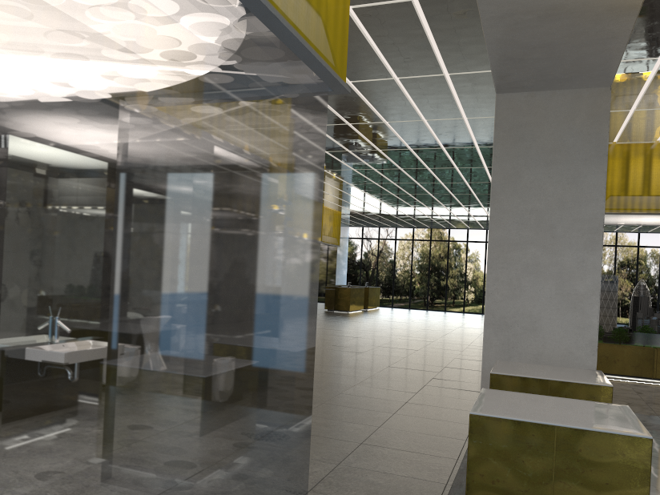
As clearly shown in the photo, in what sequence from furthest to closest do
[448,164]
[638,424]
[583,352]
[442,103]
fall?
[448,164] > [442,103] > [583,352] > [638,424]

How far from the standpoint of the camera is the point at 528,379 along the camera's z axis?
29.2ft

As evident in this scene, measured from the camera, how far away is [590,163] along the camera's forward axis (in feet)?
38.7

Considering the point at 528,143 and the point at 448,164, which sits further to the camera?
the point at 448,164

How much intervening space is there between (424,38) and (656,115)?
7.31 m

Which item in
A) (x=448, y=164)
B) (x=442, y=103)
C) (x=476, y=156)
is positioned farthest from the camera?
(x=448, y=164)

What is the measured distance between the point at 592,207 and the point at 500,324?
89.7 inches

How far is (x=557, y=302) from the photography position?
11819 mm

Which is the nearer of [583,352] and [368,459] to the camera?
[368,459]

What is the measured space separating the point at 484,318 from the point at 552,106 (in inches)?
140

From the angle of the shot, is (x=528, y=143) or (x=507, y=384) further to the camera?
(x=528, y=143)

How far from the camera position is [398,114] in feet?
53.0

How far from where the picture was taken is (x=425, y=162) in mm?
22790

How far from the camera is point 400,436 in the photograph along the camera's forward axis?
10.1 metres

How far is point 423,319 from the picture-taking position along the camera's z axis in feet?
129

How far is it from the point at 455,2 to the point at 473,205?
26.1 meters

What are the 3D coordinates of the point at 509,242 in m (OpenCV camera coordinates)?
(2.82, -0.07, 12.04)

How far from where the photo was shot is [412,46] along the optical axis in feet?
37.5

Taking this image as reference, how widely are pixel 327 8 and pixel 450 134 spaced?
1311 cm

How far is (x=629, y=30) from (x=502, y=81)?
94.0 inches

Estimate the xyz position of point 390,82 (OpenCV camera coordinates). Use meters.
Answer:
(1.09, -3.08, 13.50)

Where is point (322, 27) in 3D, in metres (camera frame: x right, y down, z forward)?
(-0.07, -1.71, 5.49)

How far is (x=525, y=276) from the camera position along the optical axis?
39.2 feet
